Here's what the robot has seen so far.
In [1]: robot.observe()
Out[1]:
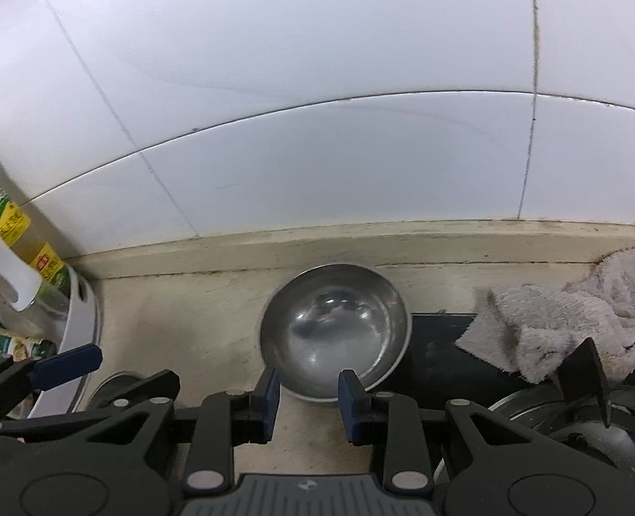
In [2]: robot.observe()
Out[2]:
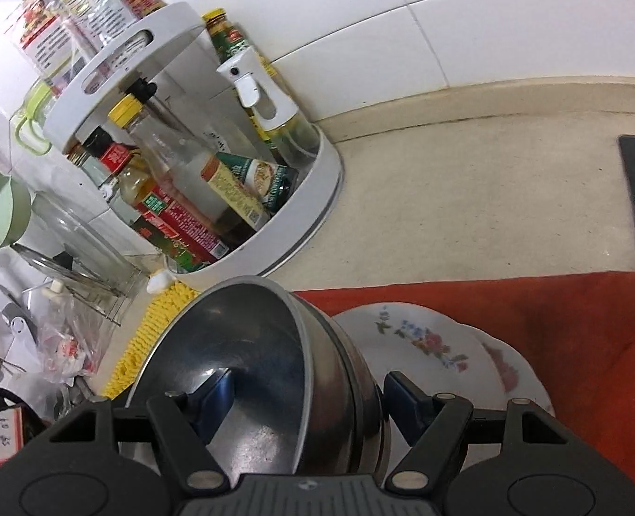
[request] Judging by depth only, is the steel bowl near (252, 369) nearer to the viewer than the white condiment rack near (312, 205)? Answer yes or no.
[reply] Yes
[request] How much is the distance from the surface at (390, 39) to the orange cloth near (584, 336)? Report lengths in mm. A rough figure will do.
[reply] Looks like 394 mm.
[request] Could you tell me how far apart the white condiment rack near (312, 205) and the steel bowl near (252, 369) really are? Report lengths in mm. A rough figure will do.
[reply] That's roughly 276 mm.
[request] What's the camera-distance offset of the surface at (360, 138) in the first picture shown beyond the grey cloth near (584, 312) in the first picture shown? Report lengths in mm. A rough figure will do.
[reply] Looks like 64 mm.
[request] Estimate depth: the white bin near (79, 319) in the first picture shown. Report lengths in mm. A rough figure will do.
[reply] Roughly 352 mm.
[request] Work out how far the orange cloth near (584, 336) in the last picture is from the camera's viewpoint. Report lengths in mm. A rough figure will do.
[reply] Around 181 mm.
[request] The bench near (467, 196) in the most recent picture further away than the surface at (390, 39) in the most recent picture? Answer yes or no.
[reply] No
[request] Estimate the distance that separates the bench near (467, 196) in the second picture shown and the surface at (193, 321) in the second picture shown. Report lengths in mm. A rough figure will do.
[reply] It comes to 285 mm.
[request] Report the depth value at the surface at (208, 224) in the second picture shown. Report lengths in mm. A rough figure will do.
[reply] Around 406 mm.
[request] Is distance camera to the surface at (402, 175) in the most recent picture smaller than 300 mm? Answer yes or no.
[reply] No
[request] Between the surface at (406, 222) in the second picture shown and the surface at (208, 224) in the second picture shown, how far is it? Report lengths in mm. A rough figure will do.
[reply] That's roughly 228 mm.
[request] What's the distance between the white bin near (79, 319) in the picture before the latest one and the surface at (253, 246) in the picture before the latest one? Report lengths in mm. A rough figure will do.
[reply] Roughly 241 mm in a straight line.
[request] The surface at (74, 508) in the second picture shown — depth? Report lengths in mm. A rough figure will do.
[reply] Close to 36 mm.
